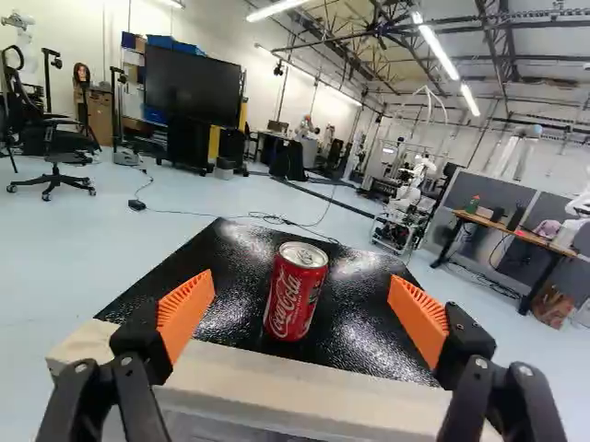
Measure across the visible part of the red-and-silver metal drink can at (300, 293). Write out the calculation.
True size ~ 6.0 cm
Endpoints: (270, 286), (318, 297)
Size in pixels = sqrt((318 - 270)**2 + (297 - 286)**2) = 49 px
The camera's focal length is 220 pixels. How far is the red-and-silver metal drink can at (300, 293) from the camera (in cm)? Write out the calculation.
Depth = focal length * true size / size in pixels = 220 * 6.0 / 49 = 26.9 cm
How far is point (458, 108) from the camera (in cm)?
682.7
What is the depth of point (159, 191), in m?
2.828
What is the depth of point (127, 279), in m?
1.314
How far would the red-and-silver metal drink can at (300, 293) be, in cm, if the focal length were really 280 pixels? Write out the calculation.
Depth = focal length * true size / size in pixels = 280 * 6.0 / 49 = 34.3 cm
